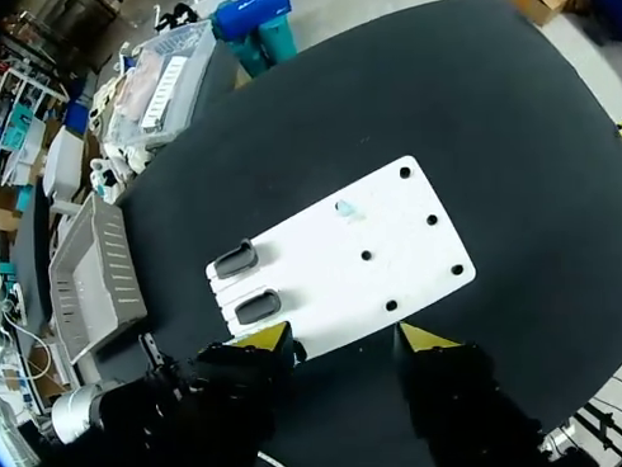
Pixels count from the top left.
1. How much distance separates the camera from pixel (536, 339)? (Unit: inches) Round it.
9 in
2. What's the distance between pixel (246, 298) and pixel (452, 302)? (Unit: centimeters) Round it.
24 cm
